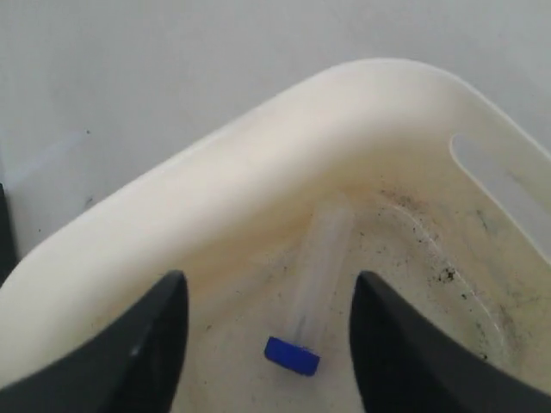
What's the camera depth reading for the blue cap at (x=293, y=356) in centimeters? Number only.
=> 28
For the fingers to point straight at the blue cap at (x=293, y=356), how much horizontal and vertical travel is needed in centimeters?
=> right by 1; down by 13
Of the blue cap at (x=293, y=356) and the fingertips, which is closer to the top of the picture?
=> the fingertips
